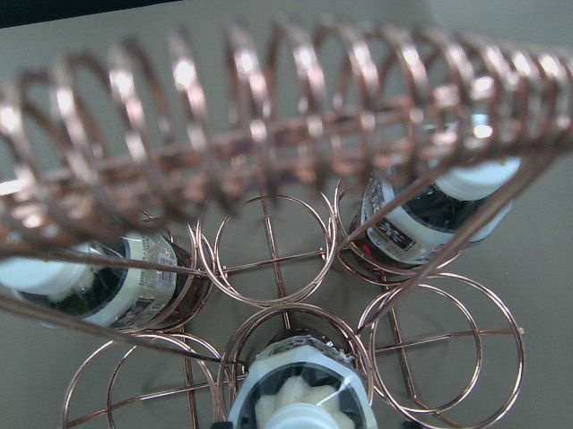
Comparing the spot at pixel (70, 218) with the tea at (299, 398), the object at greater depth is the tea at (299, 398).
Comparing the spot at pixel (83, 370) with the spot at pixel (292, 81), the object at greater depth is the spot at pixel (292, 81).
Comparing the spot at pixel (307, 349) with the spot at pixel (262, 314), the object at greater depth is the spot at pixel (262, 314).
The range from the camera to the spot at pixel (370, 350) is 34 centimetres.
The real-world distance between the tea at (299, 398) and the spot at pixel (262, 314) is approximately 18 centimetres.
